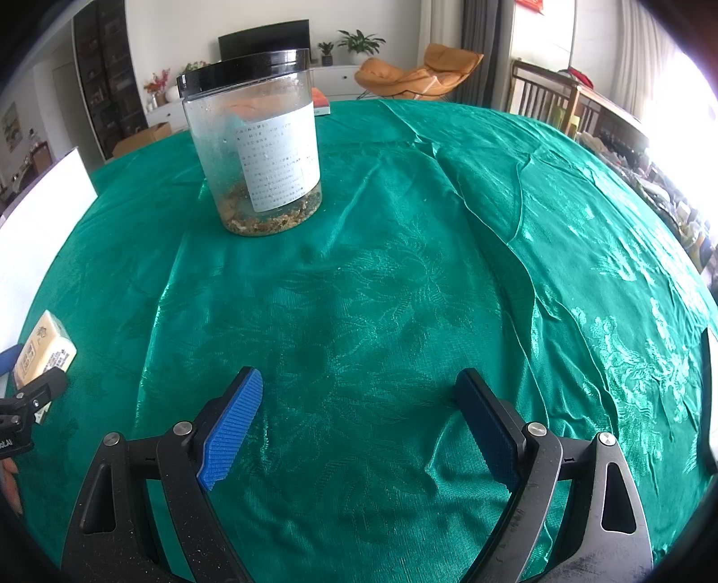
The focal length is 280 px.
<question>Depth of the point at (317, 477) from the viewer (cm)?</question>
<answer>9.2 cm</answer>
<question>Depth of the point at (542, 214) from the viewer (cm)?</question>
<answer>19.6 cm</answer>
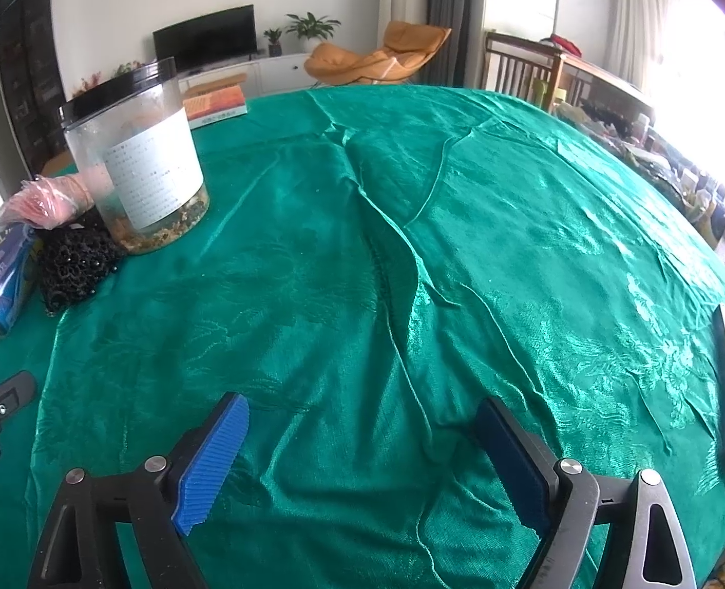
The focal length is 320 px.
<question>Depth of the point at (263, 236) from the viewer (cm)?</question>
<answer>18.2 cm</answer>
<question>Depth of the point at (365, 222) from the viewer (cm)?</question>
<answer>18.7 cm</answer>
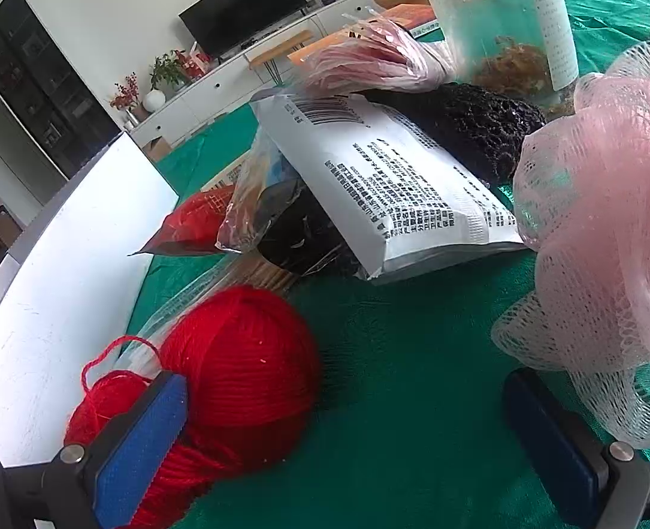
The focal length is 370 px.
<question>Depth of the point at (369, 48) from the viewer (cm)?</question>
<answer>11.9 cm</answer>
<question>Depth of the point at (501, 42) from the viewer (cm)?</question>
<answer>15.5 cm</answer>
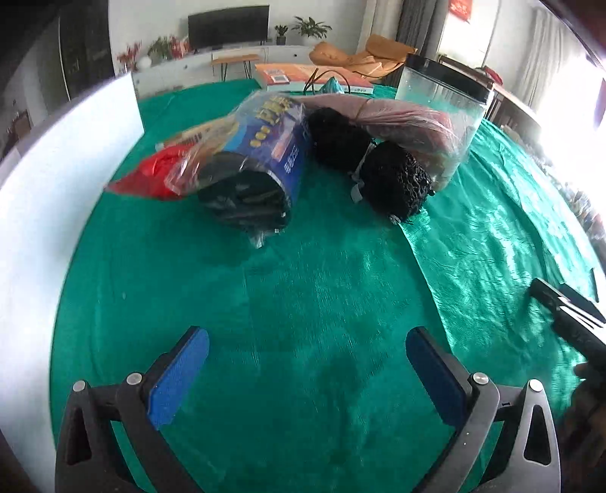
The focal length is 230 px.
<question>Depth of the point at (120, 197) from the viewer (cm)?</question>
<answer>16.3 cm</answer>
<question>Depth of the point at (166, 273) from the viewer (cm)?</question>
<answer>13.0 cm</answer>
